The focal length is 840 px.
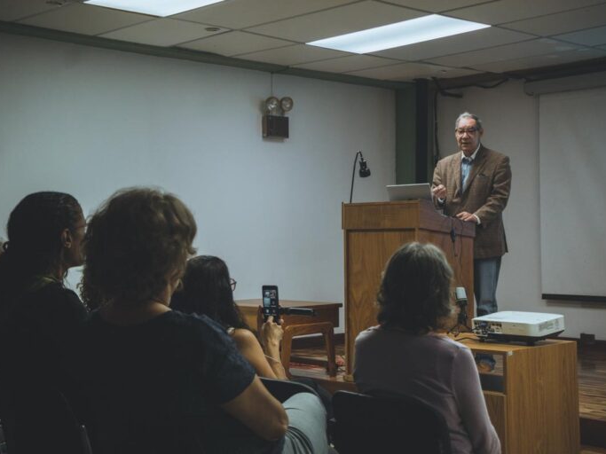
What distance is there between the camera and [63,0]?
5.43 metres

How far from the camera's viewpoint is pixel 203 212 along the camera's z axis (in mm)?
7380

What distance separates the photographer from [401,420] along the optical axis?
2293 mm

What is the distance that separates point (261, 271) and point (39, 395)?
5775 mm

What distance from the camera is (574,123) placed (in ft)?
25.7

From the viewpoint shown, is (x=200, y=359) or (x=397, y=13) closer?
(x=200, y=359)

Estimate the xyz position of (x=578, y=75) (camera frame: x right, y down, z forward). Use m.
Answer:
(2.52, -1.39, 7.71)

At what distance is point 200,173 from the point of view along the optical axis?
7379mm

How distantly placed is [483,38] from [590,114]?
164 cm

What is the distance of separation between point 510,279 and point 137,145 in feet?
12.9

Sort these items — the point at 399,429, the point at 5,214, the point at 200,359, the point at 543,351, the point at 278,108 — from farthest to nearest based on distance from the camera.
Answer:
the point at 278,108, the point at 5,214, the point at 543,351, the point at 399,429, the point at 200,359

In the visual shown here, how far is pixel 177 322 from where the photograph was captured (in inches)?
67.4

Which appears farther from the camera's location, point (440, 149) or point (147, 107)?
point (440, 149)

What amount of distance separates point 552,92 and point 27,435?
6.85 m

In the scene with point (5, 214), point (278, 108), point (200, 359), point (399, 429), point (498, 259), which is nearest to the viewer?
point (200, 359)

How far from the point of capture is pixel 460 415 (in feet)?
8.09

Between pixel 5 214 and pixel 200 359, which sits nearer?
pixel 200 359

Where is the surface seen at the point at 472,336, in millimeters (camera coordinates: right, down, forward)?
(812, 525, 4027)

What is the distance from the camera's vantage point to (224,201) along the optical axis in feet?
24.7

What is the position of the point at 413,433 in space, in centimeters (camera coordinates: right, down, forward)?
(30, 56, 228)

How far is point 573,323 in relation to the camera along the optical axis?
7886mm

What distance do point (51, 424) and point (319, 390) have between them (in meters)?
1.63

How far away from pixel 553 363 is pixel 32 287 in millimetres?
2470
